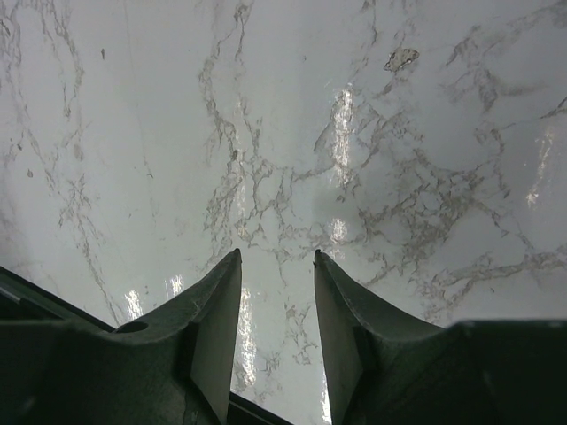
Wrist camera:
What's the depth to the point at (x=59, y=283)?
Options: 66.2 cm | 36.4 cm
36.4 cm
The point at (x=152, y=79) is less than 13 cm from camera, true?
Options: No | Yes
No
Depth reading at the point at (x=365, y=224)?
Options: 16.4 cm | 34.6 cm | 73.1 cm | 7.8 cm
16.4 cm
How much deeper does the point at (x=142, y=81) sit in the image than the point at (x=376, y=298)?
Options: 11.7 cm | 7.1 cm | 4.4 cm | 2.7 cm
11.7 cm
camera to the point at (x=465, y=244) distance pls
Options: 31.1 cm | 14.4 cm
14.4 cm
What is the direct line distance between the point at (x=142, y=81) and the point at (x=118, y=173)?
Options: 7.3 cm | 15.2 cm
7.3 cm
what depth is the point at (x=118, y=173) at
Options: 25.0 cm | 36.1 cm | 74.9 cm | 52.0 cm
25.0 cm
